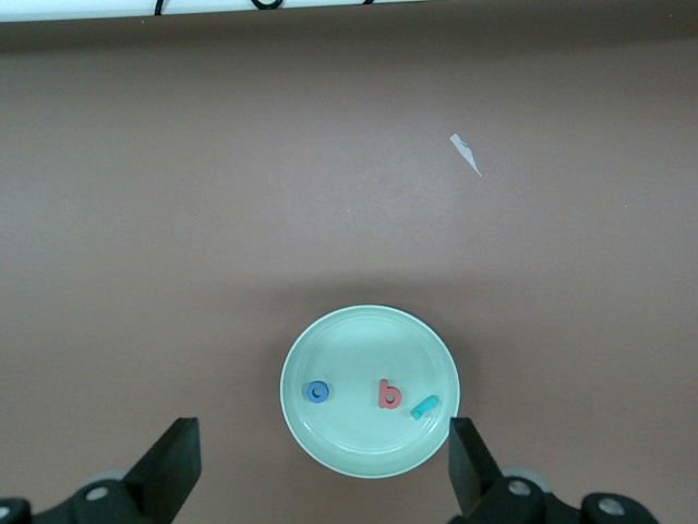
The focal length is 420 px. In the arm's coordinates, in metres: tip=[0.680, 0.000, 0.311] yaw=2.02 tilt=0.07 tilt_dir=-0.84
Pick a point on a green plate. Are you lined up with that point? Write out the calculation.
Green plate: at (360, 346)
Where the gripper would land: (362, 290)
Offset right in the picture ≈ -0.003 m
Offset up in the picture ≈ -0.064 m
Picture right, in the arm's axes = (cos(yaw), sin(yaw)) = (cos(2.02), sin(2.02)) = (-0.434, 0.901)
Picture up, in the arm's axes = (-sin(yaw), cos(yaw)) = (-0.901, -0.434)
Move = offset right * picture right + offset up * picture up = -0.003 * (-0.434, 0.901) + (-0.064) * (-0.901, -0.434) = (0.059, 0.025) m
Target = tip + move = (0.680, 0.000) + (0.059, 0.025) = (0.739, 0.025) m
Distance to move = sqrt(0.059^2 + 0.025^2) = 0.064 m
Lined up (within 0.02 m)? 0.064 >= 0.02, so no
